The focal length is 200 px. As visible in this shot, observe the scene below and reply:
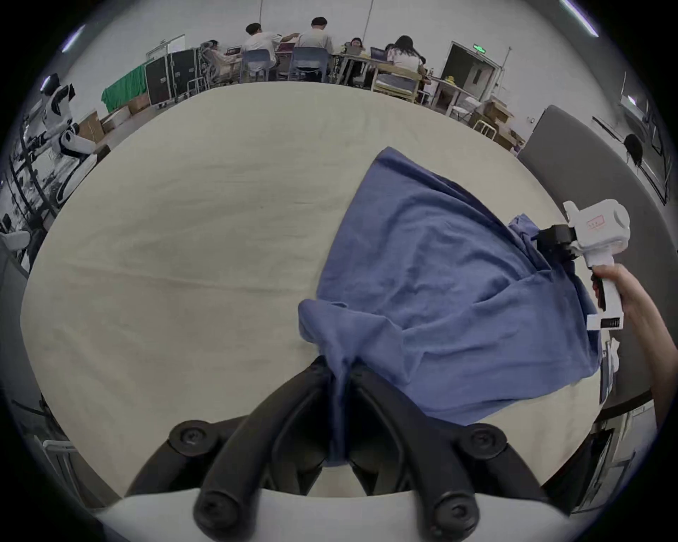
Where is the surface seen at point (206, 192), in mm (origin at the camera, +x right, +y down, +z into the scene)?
(-181, -109, 222)

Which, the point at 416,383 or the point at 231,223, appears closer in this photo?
the point at 416,383

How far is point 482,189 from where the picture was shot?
352 mm

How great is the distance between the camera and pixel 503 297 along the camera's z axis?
0.612ft

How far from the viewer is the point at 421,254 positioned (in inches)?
8.03

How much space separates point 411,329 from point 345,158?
0.282 meters

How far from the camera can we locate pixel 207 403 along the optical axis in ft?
0.371

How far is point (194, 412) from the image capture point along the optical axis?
106 mm

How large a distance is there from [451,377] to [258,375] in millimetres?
165

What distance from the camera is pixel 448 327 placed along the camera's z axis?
0.532ft

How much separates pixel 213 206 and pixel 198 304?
0.423 feet

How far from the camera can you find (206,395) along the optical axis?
0.116 m

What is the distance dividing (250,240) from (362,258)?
0.115m

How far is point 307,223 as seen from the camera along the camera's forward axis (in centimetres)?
21.5

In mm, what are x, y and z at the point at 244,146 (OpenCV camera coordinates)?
(-170, -225, 290)

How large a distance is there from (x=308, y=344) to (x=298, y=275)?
0.211ft

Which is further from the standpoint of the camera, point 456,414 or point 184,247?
point 184,247

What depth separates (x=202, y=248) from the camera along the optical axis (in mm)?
180

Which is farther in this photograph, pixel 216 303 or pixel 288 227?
pixel 288 227

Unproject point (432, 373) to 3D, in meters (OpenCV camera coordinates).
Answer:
(0.080, 0.088, 0.148)

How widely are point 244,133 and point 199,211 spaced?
24.4 cm
